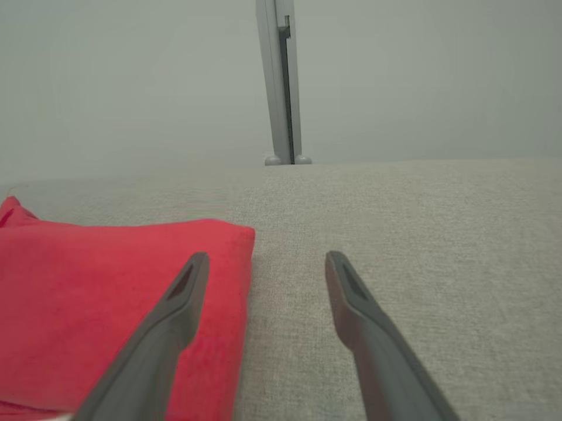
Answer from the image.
* **depth at the point at [383, 352]:** 69 mm
* **the point at [350, 243] depth from viewpoint:** 208 mm
* **the garment at [81, 304] depth from viewpoint:** 123 mm
* **farther item, the point at [161, 211] vs the point at [312, 321]:** The point at [161, 211]
